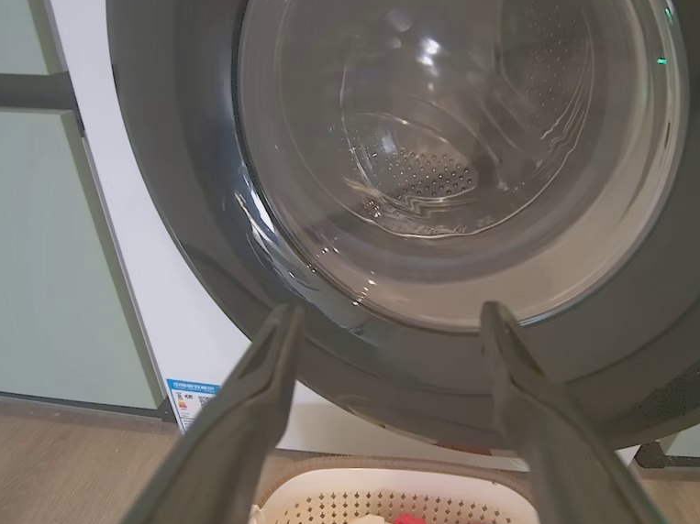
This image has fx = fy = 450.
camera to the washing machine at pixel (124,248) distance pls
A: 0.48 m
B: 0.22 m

A

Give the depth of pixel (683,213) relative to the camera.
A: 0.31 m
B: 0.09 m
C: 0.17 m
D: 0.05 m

A

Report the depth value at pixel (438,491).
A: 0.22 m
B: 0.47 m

B

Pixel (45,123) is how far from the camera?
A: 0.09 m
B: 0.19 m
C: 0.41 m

C

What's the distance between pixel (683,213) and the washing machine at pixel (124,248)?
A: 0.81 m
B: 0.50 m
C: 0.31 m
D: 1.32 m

B

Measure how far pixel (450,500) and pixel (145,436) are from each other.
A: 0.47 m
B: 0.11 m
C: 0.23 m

A

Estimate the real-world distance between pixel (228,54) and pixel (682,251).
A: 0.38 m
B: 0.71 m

A

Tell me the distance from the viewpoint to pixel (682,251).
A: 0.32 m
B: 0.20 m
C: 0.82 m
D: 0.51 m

A

